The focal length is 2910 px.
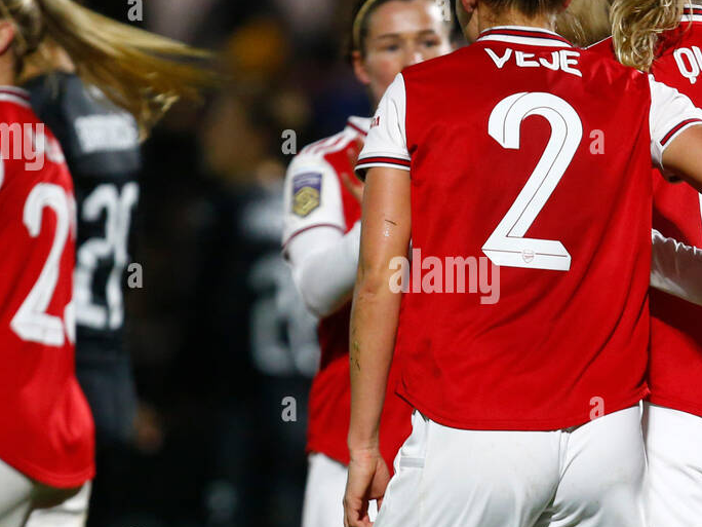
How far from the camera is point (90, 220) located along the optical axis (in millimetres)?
8447

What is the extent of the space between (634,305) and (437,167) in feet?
1.60

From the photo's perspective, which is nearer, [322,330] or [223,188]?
[322,330]

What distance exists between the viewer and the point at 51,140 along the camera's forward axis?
308 inches

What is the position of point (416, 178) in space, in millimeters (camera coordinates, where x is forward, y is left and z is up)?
(5300, -119, 155)

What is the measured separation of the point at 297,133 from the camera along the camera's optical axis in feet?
43.0

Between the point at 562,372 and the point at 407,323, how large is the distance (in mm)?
344

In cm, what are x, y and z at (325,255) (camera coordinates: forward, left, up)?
(691, 6, 2)

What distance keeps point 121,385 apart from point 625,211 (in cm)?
367

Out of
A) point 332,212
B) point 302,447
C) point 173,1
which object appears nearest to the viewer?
point 332,212

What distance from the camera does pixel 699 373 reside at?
6.12 m

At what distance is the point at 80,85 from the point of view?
8.46 meters

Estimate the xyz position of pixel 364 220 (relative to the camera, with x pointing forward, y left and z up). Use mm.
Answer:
(5317, -25, 79)

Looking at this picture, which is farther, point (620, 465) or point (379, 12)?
point (379, 12)

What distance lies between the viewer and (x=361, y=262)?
17.4 ft

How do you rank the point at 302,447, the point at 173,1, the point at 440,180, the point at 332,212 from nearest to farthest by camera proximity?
the point at 440,180
the point at 332,212
the point at 302,447
the point at 173,1

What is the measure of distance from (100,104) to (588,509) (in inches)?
140

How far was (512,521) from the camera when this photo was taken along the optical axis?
5.17 metres

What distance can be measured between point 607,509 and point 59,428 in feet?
8.67

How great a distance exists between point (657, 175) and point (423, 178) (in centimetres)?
110

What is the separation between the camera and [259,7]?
1442cm

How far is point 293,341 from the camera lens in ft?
39.1

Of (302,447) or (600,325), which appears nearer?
(600,325)
